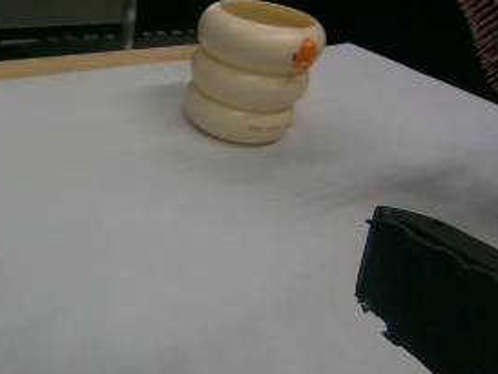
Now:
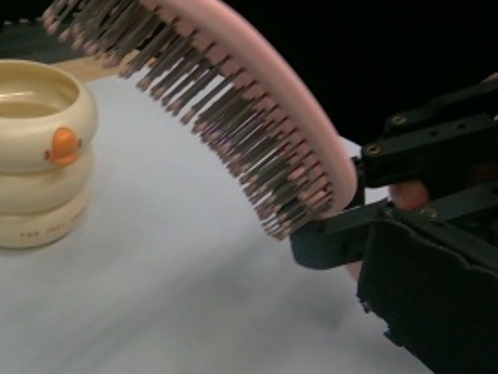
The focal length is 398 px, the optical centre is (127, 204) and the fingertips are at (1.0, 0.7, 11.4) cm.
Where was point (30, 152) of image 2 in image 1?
[281, 52]
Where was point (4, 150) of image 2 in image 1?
[261, 48]
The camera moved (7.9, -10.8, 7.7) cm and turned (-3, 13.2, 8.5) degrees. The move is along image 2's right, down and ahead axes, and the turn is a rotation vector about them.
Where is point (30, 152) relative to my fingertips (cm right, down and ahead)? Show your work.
Match in image 1: (281, 52)
Lens distortion: small
Corrected for the turn = (281, 52) rotated by (3, -13.2, -8.5) degrees = (161, 22)
Disparity in x = 161 - 30 = 131 px
Pixels from centre = 161 - 127 = 34 px
Depth = (focal length · move right - pixels from centre · move ahead) / disparity = (398 · 7.9 - 34 · 7.7) / 131 = (3144.2 - 261.8) / 131 = 2882.4 / 131 = 22.0 cm
Right of the camera = (x - centre x) · depth / focal length = (30 - 127) · 22.0 / 398 = -5.4 cm
Down from the camera = (y - centre y) · depth / focal length = (152 - 204) · 22.0 / 398 = -2.9 cm
Offset = (right, down, depth) - fingertips = (-5.4, -2.9, 22.0) - (1.0, 0.7, 11.4) = (-6.4, -3.6, 10.6) cm
Between the fingers? no
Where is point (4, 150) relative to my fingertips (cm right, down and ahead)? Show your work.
Match in image 1: (261, 48)
Lens distortion: small
Corrected for the turn = (261, 48) rotated by (3, -13.2, -8.5) degrees = (142, 19)
Disparity in x = 142 - 4 = 138 px
Pixels from centre = 142 - 127 = 15 px
Depth = (focal length · move right - pixels from centre · move ahead) / disparity = (398 · 7.9 - 15 · 7.7) / 138 = (3144.2 - 115.5) / 138 = 3028.7 / 138 = 21.9 cm
Right of the camera = (x - centre x) · depth / focal length = (4 - 127) · 21.9 / 398 = -6.8 cm
Down from the camera = (y - centre y) · depth / focal length = (150 - 204) · 21.9 / 398 = -3.0 cm
Offset = (right, down, depth) - fingertips = (-6.8, -3.0, 21.9) - (1.0, 0.7, 11.4) = (-7.8, -3.7, 10.5) cm
Between the fingers? no
